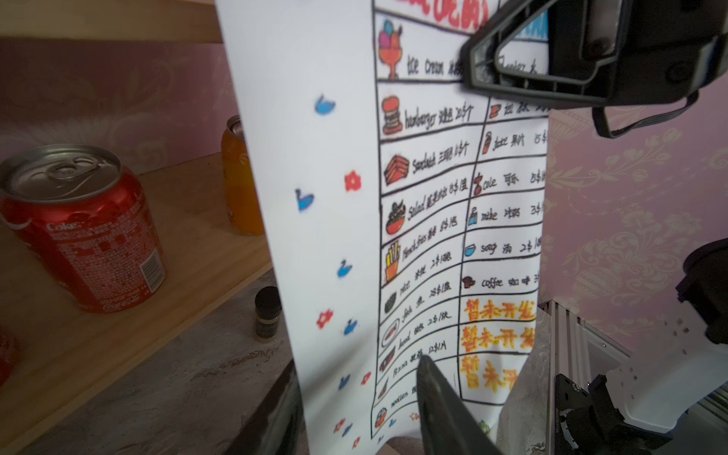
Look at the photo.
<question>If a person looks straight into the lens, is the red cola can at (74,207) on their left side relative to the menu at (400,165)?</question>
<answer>no</answer>
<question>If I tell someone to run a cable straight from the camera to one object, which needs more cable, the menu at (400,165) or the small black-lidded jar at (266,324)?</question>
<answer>the small black-lidded jar</answer>
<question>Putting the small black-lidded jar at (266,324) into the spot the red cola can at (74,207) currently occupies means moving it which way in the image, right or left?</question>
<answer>left</answer>
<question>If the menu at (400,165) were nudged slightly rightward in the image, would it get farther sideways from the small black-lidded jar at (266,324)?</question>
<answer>yes</answer>
